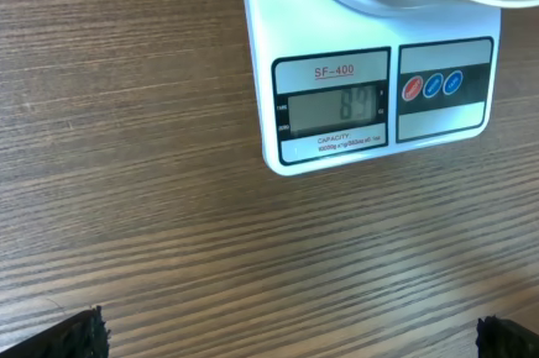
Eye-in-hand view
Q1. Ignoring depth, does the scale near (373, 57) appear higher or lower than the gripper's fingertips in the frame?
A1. Higher.

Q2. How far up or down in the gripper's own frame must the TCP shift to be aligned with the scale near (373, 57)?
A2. 4.3 cm up.

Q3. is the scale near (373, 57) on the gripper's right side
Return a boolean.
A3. True

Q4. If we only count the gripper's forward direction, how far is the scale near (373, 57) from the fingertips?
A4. 15.2 cm.

